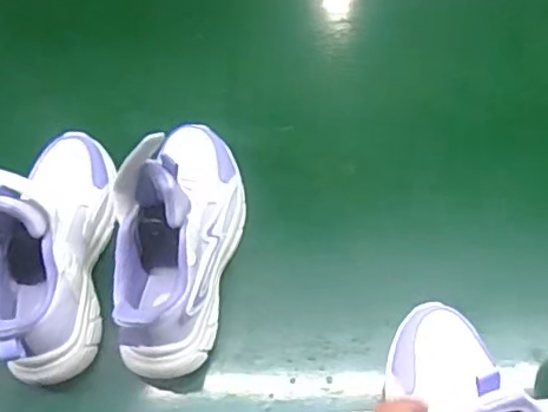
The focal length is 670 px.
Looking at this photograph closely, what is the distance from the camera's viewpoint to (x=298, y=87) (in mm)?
750

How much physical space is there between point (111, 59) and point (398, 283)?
443mm

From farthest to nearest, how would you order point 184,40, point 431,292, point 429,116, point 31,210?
1. point 184,40
2. point 429,116
3. point 431,292
4. point 31,210

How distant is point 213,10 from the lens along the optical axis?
83.3 centimetres

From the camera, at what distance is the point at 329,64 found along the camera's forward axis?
75.7 centimetres

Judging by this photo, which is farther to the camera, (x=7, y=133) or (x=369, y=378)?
(x=7, y=133)

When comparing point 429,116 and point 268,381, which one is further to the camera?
point 429,116

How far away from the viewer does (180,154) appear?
646 mm

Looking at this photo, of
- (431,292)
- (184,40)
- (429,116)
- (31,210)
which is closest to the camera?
(31,210)

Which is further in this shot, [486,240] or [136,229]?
[486,240]

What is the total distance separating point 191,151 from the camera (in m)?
0.653

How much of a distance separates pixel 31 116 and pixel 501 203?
52.8cm

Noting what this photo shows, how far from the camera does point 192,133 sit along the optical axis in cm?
67.7

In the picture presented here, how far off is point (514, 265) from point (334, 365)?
206 millimetres

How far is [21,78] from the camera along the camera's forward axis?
821 mm

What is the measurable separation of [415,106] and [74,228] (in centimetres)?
36.7

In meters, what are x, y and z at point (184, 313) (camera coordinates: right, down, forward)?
(-0.075, 0.090, 0.571)

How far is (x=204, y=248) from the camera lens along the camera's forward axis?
0.598 metres

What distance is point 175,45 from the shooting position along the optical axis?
2.715ft

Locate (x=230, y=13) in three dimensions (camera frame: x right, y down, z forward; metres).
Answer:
(-0.052, -0.233, 0.822)

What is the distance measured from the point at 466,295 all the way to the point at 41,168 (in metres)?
0.423

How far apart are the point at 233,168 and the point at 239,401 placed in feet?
0.738

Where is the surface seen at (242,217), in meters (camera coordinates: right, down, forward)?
(-0.031, 0.012, 0.675)
